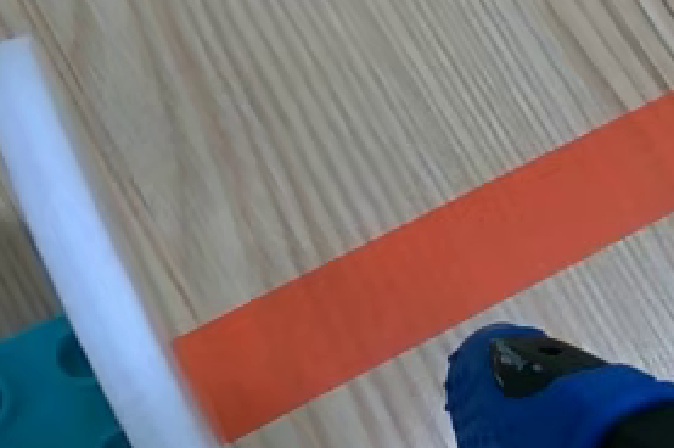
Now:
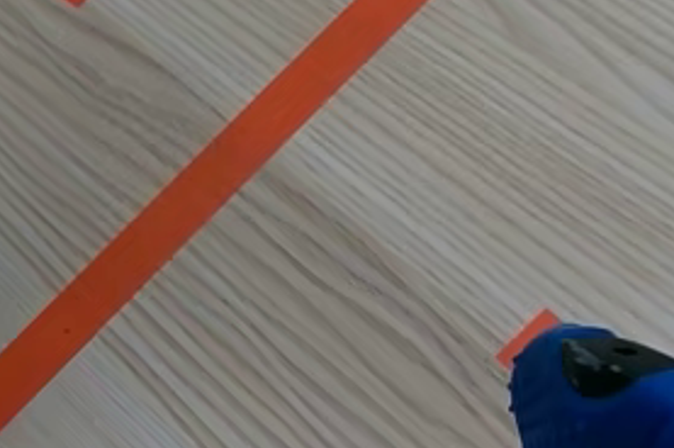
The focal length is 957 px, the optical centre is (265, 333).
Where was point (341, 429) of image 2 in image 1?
out of view
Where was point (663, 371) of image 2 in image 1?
on the gripper
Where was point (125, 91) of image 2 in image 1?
out of view
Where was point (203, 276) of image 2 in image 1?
out of view
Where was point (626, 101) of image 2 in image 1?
out of view
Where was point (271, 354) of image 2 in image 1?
out of view
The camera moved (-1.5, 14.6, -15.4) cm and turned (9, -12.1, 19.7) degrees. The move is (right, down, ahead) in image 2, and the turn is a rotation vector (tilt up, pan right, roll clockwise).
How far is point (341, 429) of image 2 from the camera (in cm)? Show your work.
In image 1: out of view, so can't triangulate
Depth by eye ≈ 27.1 cm
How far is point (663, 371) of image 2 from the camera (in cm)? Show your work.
In image 1: it moves with the camera, so can't triangulate
Depth by eye ≈ 9.4 cm
